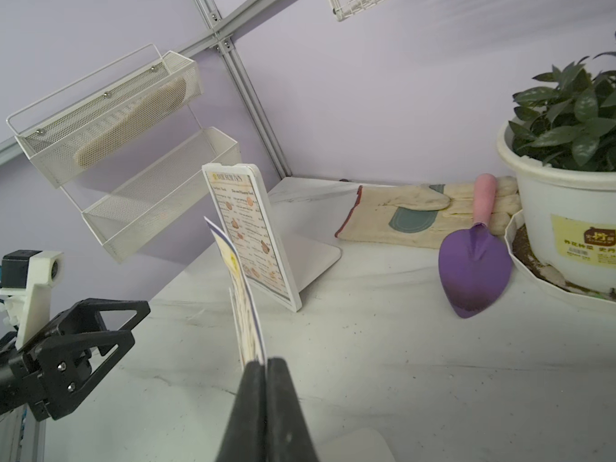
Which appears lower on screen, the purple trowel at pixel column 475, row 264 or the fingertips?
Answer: The fingertips.
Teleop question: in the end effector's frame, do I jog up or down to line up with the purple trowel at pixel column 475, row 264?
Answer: Down.
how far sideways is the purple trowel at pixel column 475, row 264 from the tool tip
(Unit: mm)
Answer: Right 243mm.
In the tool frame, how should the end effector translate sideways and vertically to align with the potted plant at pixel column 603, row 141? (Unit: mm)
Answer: Right 250mm / up 25mm.
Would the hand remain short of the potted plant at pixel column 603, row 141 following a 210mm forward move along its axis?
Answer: No.
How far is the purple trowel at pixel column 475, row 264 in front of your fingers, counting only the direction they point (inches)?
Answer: ~8.9in.
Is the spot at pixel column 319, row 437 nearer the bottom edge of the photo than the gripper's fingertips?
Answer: Yes.
